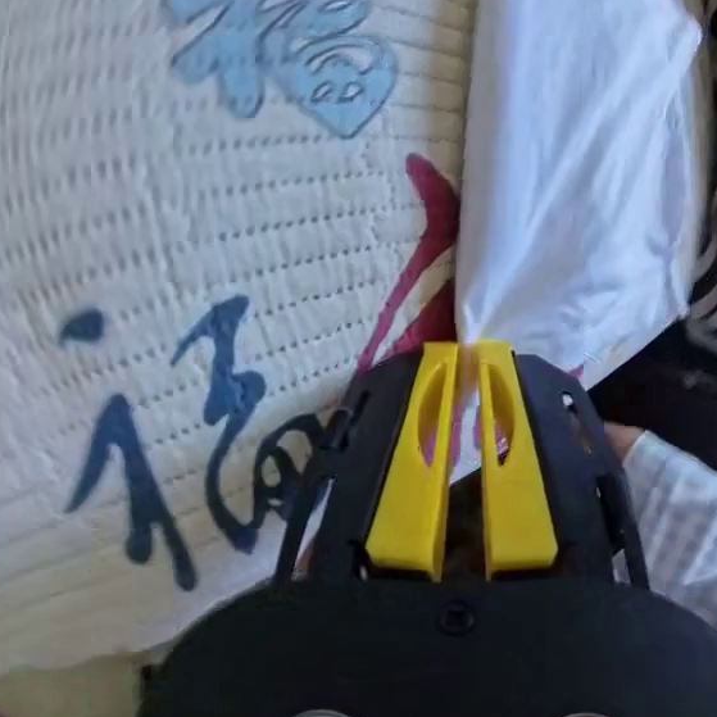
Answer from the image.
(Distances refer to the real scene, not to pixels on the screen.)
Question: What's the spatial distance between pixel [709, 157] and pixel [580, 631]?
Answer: around 72.8 cm

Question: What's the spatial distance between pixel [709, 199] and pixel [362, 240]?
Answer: around 66.5 cm

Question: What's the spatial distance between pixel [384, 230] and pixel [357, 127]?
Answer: around 3.3 cm

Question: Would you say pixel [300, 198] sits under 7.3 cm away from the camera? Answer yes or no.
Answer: no

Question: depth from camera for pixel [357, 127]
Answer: around 9.5 cm

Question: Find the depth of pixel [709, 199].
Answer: around 36.0 cm

